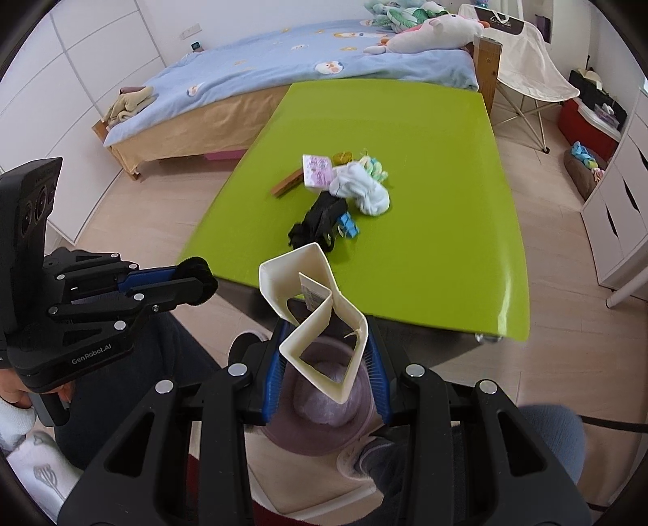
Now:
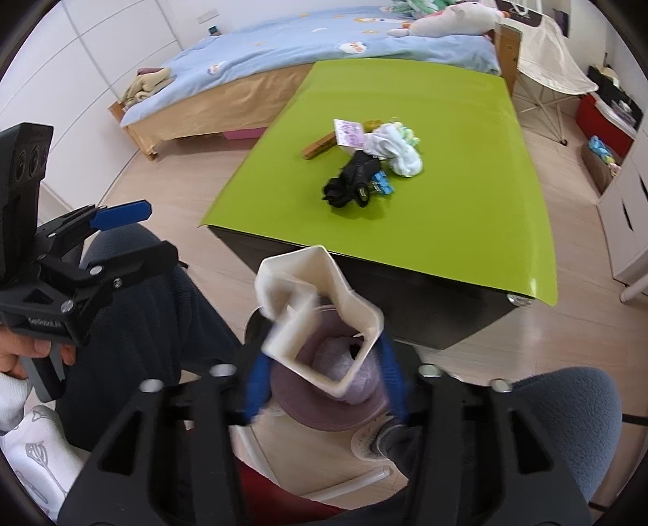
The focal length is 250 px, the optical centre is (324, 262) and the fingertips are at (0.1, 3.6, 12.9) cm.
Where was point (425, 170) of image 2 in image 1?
[394, 206]
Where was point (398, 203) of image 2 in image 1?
[364, 244]
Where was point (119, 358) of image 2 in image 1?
[110, 395]
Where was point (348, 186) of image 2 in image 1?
[311, 233]
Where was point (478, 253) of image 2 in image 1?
[445, 294]
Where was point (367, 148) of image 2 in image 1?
[333, 189]
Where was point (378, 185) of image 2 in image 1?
[343, 229]
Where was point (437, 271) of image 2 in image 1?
[403, 315]
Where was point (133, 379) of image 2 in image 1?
[124, 412]
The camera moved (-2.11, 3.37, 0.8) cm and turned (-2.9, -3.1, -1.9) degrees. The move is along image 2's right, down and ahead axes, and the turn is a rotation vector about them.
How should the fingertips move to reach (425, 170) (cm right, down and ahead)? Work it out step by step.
In image 1: (394, 206)
Lens distortion: too large to triangulate
Depth by eye ~ 27.5 cm
Right of the camera ~ 12.5 cm
Down from the camera ~ -11.4 cm
From the fingertips = (right, down, depth) - fingertips = (12.5, -11.4, 27.5) - (0.1, 3.6, 12.9) = (12.4, -15.0, 14.6) cm
Between the fingers? no
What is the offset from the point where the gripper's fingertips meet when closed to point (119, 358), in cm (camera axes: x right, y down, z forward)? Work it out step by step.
In image 1: (110, 395)
Lens distortion: too large to triangulate
Depth by eye ~ 15.7 cm
Right of the camera ~ -18.6 cm
Down from the camera ~ 8.8 cm
From the fingertips = (right, down, depth) - fingertips = (-18.6, 8.8, 15.7) - (0.1, 3.6, 12.9) = (-18.7, 5.2, 2.8) cm
Between the fingers? no
